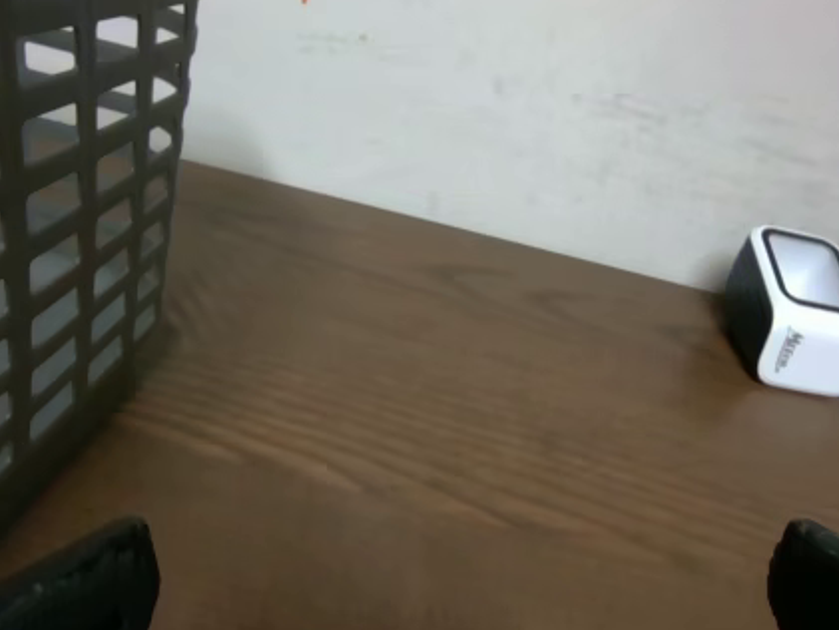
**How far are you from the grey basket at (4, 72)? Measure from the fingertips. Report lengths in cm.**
Approximately 16.6 cm

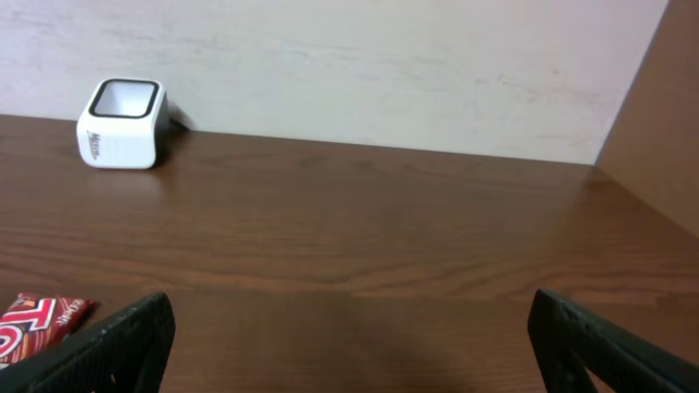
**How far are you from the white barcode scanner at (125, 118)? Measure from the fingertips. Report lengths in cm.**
Approximately 44.4 cm

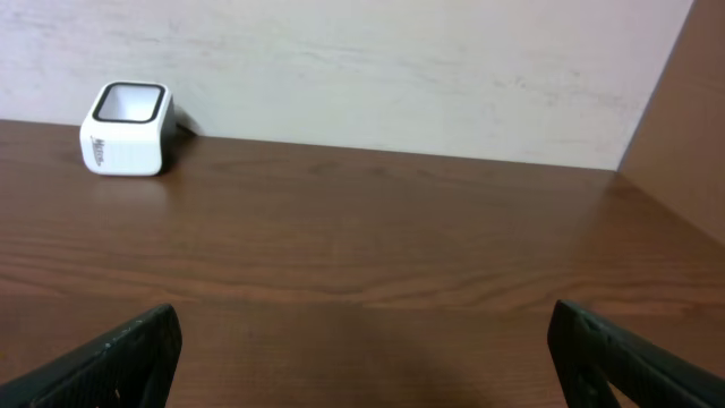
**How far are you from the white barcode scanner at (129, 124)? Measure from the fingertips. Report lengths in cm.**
Approximately 44.5 cm

